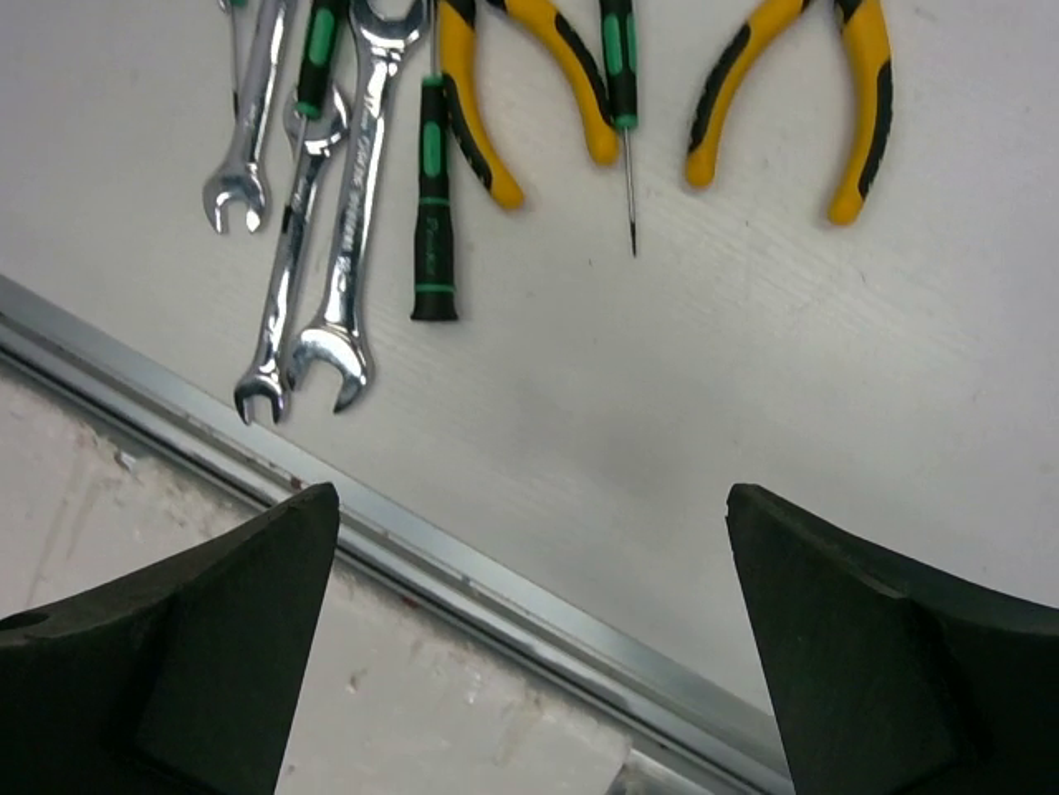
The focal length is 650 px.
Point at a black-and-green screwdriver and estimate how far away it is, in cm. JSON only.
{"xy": [318, 50], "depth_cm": 26.0}
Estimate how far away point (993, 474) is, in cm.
25.6
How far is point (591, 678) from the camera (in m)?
0.290
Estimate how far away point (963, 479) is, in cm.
25.8
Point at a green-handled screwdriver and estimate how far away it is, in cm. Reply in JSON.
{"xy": [616, 32], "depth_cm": 24.5}
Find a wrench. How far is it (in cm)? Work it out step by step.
Location: (325, 133)
Edge pixels: (266, 398), (316, 119)
Size in pixels = sqrt((316 - 266)^2 + (398 - 119)^2) = 283 px
Actual size: about 12.2 cm
Distance from the camera = focal length * actual size / size in pixels = 650 * 12.2 / 283 = 28.0 cm
